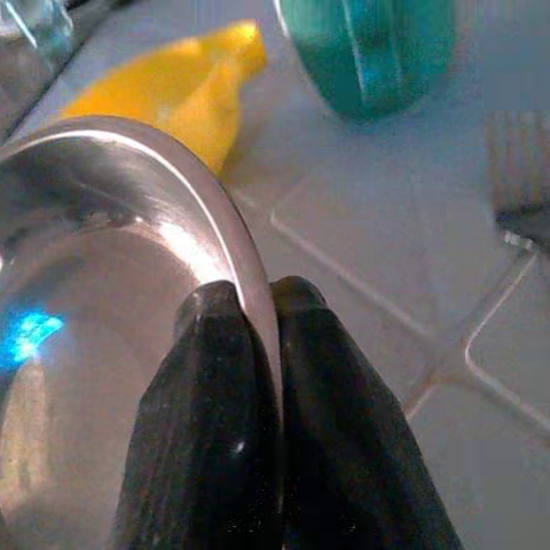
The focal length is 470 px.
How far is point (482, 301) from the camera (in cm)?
13.9
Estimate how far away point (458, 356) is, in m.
0.130
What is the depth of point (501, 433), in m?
0.114
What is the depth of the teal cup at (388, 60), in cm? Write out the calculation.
True span: about 6.0 cm
Edges: (301, 60), (450, 60)
Span in the image = 450 - 301 = 149 px
Distance = focal length * true span / span in the image = 470 * 6.0 / 149 = 18.9 cm
